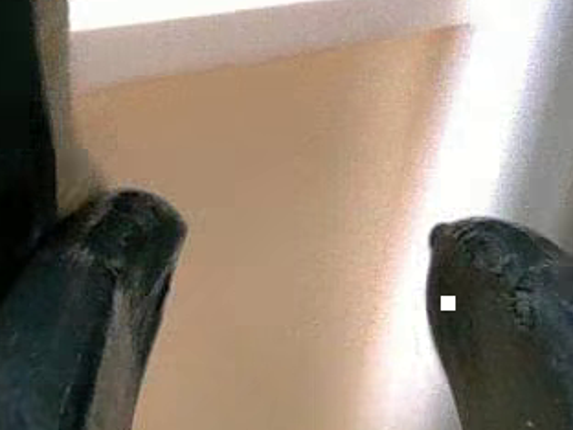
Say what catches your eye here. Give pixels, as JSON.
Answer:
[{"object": "pale cabinet panel", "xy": [254, 217]}]

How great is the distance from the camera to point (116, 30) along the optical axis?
388 mm

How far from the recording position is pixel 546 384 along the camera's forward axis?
69mm

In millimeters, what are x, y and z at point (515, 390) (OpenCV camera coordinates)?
(22, 17, 76)

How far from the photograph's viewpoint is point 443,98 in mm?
646

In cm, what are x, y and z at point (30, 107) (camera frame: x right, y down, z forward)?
(-2.7, -1.1, 7.5)

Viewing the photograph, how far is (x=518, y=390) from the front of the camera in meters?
0.075

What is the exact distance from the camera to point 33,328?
6.5cm

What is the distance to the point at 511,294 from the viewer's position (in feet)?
0.254

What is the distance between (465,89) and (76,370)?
615mm

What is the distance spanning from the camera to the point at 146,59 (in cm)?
41.1

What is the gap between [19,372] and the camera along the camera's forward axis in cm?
6.2

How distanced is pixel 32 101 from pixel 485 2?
592 mm
